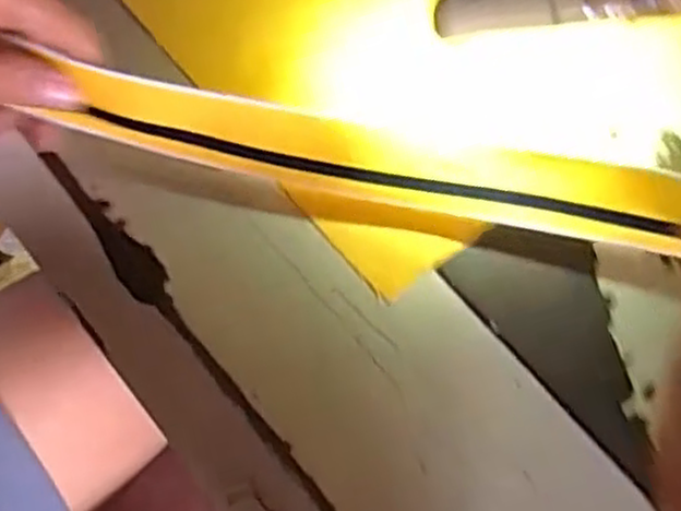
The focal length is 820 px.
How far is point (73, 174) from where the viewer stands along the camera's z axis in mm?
348

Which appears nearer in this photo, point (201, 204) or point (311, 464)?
point (311, 464)

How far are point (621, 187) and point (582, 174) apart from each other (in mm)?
15

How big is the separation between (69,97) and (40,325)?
16.9cm

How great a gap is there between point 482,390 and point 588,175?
9.1 cm

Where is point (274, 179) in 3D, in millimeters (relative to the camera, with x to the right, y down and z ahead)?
(-27, -30, 331)

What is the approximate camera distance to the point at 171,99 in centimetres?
31.8

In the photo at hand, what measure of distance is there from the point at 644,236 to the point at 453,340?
0.272ft

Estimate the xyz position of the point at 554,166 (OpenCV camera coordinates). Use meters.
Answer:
(0.081, -0.034, 0.313)

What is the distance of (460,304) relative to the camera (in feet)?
1.086

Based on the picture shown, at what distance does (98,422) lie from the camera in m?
0.449

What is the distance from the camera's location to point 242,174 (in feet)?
1.086

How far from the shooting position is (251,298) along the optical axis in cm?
33.1

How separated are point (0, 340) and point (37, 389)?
0.034 meters

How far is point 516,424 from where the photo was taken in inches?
12.45

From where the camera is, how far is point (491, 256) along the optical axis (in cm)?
34.3

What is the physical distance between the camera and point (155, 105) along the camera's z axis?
321 mm

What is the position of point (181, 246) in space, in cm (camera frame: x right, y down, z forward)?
(-6.5, -0.4, 33.8)

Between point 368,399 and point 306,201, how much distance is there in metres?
0.083
